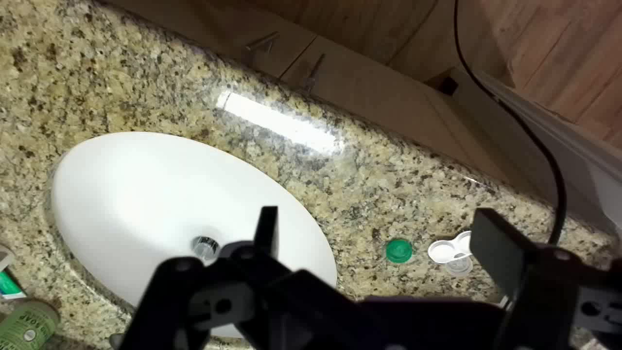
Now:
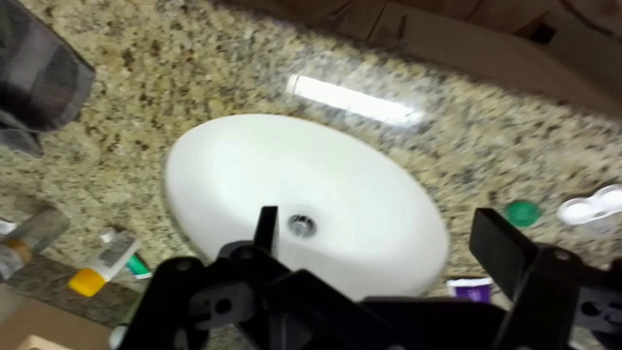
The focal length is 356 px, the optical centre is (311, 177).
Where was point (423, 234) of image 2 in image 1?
[316, 263]
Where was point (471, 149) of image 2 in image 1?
[359, 188]
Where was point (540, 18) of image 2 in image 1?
[447, 72]
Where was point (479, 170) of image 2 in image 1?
[365, 209]
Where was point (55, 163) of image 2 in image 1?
out of view
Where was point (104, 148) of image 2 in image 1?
out of view
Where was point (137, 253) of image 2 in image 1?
[8, 269]
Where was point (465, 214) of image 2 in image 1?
[351, 248]
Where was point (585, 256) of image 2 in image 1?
[451, 291]
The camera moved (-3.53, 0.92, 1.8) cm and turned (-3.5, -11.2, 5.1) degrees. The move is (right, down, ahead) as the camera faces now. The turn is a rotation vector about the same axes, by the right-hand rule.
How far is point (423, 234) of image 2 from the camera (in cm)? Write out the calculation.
Same point in image 1: (316, 263)
Lens distortion: small
Corrected for the turn = (316, 263) rotated by (3.5, 11.2, -5.1) degrees = (393, 238)
Shift in x = 393 - 423 = -30 px
Pixels from centre = 393 - 311 = 82 px
Depth = (focal length * move right - pixels from centre * move ahead) / shift = (356 * (-3.53) - 82 * 1.8) / (-30) = (-1256.68 - 147.6) / (-30) = -1404.28 / (-30) = 46.8 cm
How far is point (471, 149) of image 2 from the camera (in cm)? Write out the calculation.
Same point in image 1: (359, 188)
Lens distortion: small
Corrected for the turn = (359, 188) rotated by (3.5, 11.2, -5.1) degrees = (433, 158)
Shift in x = 433 - 471 = -38 px
Pixels from centre = 433 - 311 = 122 px
Depth = (focal length * move right - pixels from centre * move ahead) / shift = (356 * (-3.53) - 122 * 1.8) / (-38) = (-1256.68 - 219.6) / (-38) = -1476.28 / (-38) = 38.8 cm
